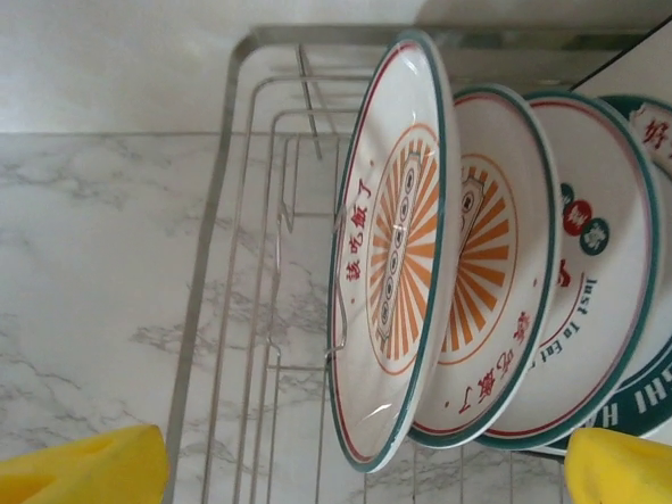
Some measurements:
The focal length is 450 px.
**Question:** Depth of the dish rack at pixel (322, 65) from the viewer? (in inches) Leave out the unit.
**Answer:** 11.2

**Question:** Before approaching the dish rack, how far must I move horizontally and vertically to be lined up? (in inches) Leave out the unit. Count right and up as positive.
**Answer:** (-1.2, +3.0)

**Question:** Is the small round plate at pixel (607, 266) left or right of the gripper, and by how much? (in inches) Leave out the unit. Count right as positive.
**Answer:** +3.9

